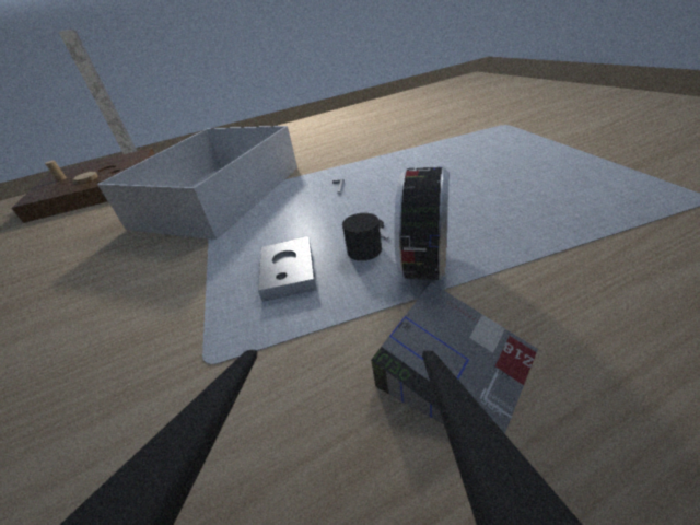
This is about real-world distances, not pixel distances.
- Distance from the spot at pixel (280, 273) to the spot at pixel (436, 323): 14 centimeters
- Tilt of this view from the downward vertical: 53°
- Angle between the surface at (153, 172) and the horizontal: 90°
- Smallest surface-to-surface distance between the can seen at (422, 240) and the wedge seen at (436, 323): 1 centimeter
